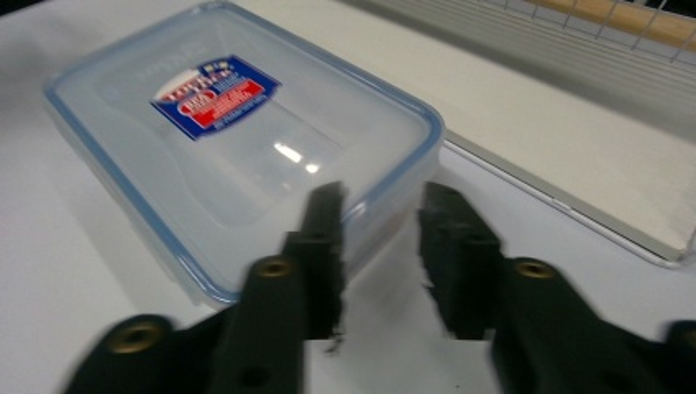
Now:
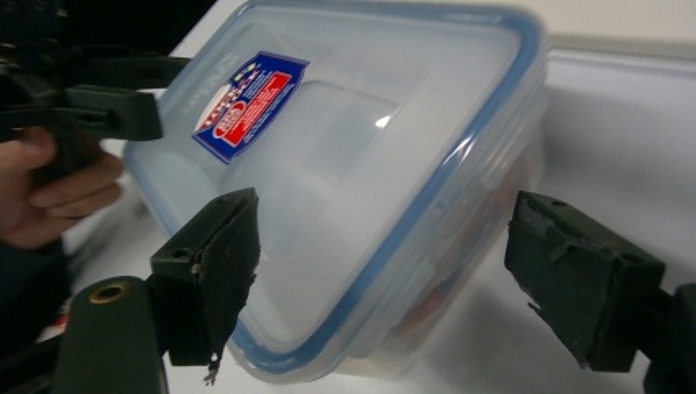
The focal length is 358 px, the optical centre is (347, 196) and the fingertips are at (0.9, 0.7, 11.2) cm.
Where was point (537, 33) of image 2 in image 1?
[440, 128]
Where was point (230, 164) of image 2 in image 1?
[197, 142]
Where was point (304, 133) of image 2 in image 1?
[271, 139]
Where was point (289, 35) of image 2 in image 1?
[261, 52]
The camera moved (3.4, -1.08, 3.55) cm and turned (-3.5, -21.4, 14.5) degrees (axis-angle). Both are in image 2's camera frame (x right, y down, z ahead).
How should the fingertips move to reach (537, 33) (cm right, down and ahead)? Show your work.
In image 1: (440, 128)
Lens distortion: small
Corrected for the turn = (440, 128) rotated by (3.5, 21.4, -14.5) degrees = (579, 45)
Parallax in x = 579 - 537 = 42 px
Pixels from centre = 579 - 347 = 232 px
Depth = (focal length * move right - pixels from centre * move ahead) / parallax = (358 * 3.4 - 232 * 3.55) / 42 = (1217.2 - 823.6) / 42 = 393.6 / 42 = 9.4 cm
Right of the camera = (x - centre x) * depth / focal length = (537 - 347) * 9.4 / 358 = 5.0 cm
Down from the camera = (y - centre y) * depth / focal length = (33 - 196) * 9.4 / 358 = -4.3 cm
From the fingertips = (right, down, depth) - fingertips = (5.0, -4.3, 9.4) - (0.9, 0.7, 11.2) = (4.1, -5.0, -1.8) cm
Is that point where the fingertips would close? no
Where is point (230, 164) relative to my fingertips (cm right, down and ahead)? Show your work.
In image 1: (197, 142)
Lens distortion: small
Corrected for the turn = (197, 142) rotated by (3.5, 21.4, -14.5) degrees = (326, 145)
Parallax in x = 326 - 230 = 96 px
Pixels from centre = 326 - 347 = -21 px
Depth = (focal length * move right - pixels from centre * move ahead) / parallax = (358 * 3.4 - (-21) * 3.55) / 96 = (1217.2 - (-74.55)) / 96 = 1291.75 / 96 = 13.5 cm
Right of the camera = (x - centre x) * depth / focal length = (230 - 347) * 13.5 / 358 = -4.4 cm
Down from the camera = (y - centre y) * depth / focal length = (164 - 196) * 13.5 / 358 = -1.2 cm
From the fingertips = (right, down, depth) - fingertips = (-4.4, -1.2, 13.5) - (0.9, 0.7, 11.2) = (-5.3, -1.9, 2.3) cm
Is that point where the fingertips would close? no
